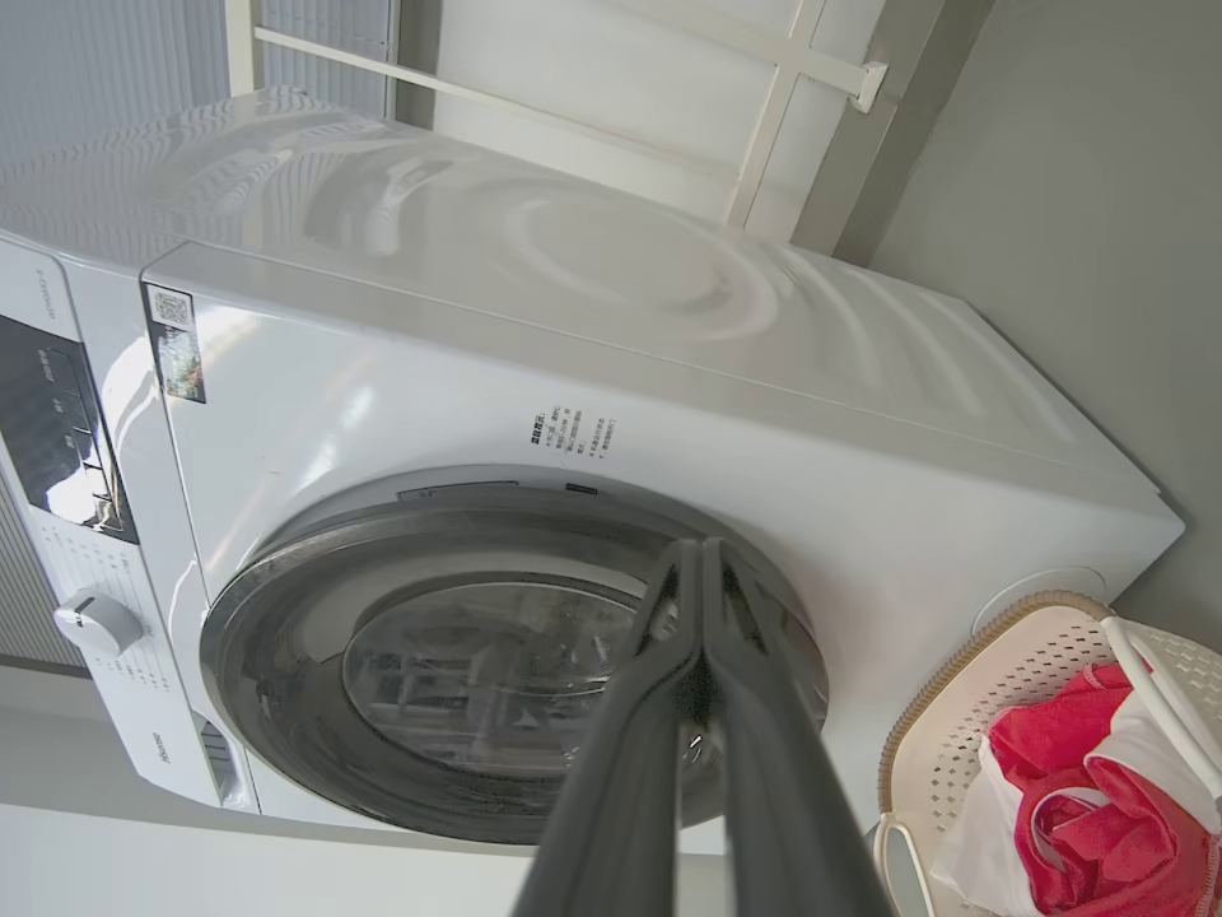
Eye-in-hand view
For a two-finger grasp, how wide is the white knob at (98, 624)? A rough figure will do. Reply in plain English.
The white knob at (98, 624) is roughly 6 centimetres across.
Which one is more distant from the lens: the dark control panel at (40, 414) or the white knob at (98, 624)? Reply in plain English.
Comparing the white knob at (98, 624) and the dark control panel at (40, 414), the more distant object is the white knob.
